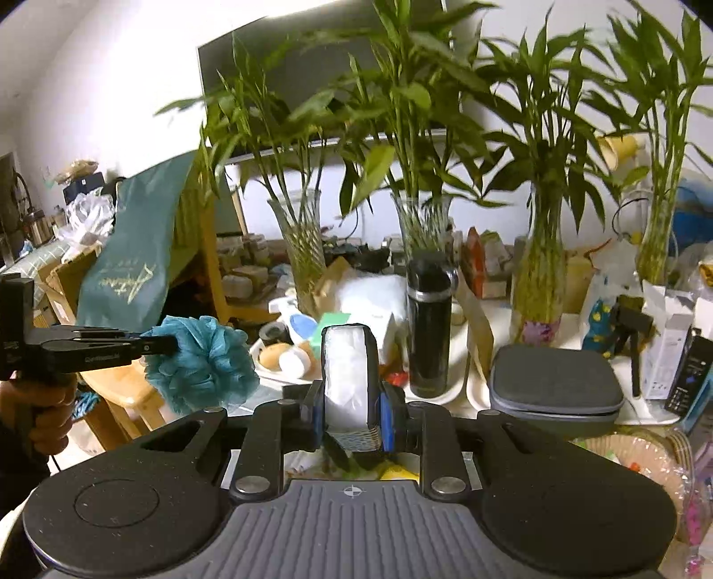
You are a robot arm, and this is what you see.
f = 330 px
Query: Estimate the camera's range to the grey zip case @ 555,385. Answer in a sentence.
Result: The depth of the grey zip case @ 555,385 is 40.4 cm.
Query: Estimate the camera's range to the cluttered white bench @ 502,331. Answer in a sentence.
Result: The depth of the cluttered white bench @ 502,331 is 65.8 cm.
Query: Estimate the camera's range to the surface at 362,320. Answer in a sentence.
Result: The depth of the surface at 362,320 is 59.3 cm.
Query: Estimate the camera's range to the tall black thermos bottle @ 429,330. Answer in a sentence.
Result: The depth of the tall black thermos bottle @ 429,330 is 47.2 cm.
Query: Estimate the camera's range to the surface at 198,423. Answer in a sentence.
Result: The depth of the surface at 198,423 is 7.9 cm.
